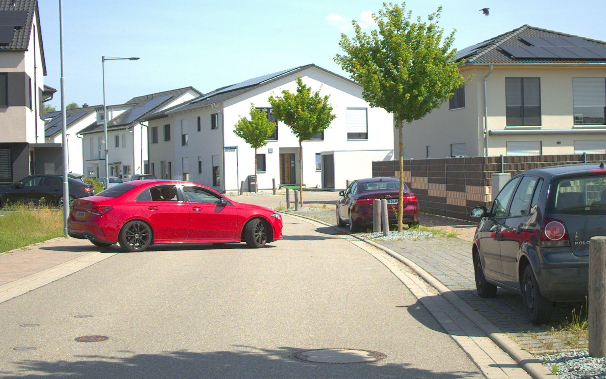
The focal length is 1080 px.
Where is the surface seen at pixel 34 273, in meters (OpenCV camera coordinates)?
(-3.88, 1.28, 15.73)

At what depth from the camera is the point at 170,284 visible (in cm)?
1464

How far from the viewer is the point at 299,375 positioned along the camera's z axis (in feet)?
26.2

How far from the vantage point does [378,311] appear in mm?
11752

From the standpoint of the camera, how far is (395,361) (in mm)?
8670

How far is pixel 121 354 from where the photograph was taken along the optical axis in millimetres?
8913

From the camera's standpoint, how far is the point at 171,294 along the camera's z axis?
13.4 m

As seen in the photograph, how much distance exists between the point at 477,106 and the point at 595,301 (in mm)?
37978

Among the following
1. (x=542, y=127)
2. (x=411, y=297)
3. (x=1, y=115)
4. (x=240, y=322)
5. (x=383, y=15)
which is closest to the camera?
(x=240, y=322)

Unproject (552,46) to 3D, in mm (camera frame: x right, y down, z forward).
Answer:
(11100, -6106, 47805)

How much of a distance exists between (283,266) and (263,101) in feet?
180

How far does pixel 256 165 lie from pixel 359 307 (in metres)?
60.0

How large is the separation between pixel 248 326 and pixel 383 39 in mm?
16527

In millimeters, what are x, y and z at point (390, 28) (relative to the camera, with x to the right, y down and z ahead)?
(2151, -3731, 25939)

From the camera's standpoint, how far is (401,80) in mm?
25460

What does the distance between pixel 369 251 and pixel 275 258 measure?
2.91m

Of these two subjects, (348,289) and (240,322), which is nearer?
(240,322)

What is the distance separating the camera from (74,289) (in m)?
13.9

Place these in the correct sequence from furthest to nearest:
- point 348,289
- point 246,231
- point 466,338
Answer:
1. point 246,231
2. point 348,289
3. point 466,338

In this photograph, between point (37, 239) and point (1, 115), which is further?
point (1, 115)

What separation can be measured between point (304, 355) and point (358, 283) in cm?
613

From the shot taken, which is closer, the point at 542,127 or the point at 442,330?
the point at 442,330

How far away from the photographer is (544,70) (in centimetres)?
4654
